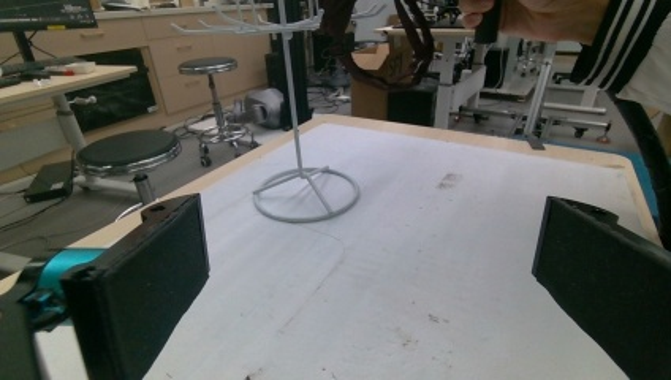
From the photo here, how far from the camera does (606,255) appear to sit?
6.9 cm

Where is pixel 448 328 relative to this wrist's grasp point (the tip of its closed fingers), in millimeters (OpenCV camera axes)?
(78, 102, 152)

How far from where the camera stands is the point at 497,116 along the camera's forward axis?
271.7 centimetres

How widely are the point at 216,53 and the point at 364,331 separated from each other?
10.554 ft

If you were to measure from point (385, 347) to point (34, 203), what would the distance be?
2185 millimetres

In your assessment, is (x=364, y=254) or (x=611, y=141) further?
(x=611, y=141)

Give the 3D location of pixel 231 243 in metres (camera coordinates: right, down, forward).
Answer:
(-0.110, 0.059, 0.370)

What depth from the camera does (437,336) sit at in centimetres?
25.9

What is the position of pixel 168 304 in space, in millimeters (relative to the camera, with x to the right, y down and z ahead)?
(-34, 24, 69)

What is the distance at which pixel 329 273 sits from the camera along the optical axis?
1.061 feet

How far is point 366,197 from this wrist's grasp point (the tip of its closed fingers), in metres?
0.33

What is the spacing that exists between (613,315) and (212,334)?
0.870 ft

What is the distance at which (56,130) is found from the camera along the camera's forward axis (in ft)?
5.29

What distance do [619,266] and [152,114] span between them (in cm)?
313.8

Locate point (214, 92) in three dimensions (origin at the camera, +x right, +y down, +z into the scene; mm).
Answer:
(-704, -566, 2014)

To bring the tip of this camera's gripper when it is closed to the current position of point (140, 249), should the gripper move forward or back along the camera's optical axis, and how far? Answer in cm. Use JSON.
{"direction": "back", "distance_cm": 5.1}

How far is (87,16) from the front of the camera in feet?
5.09

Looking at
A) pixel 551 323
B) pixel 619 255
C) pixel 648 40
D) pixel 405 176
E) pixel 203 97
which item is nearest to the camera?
pixel 619 255

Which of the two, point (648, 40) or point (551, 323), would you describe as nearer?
point (551, 323)

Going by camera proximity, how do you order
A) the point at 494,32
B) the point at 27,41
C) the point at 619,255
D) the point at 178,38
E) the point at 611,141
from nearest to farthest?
the point at 619,255 < the point at 494,32 < the point at 27,41 < the point at 611,141 < the point at 178,38

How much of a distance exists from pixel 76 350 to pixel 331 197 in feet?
0.96

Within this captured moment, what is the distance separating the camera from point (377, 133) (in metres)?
0.65

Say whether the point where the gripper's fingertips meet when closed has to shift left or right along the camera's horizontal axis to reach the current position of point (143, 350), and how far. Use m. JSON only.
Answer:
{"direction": "left", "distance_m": 0.045}

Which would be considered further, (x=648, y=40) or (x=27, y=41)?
(x=27, y=41)

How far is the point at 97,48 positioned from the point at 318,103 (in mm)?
1745

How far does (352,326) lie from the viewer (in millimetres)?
269

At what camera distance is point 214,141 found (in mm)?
2173
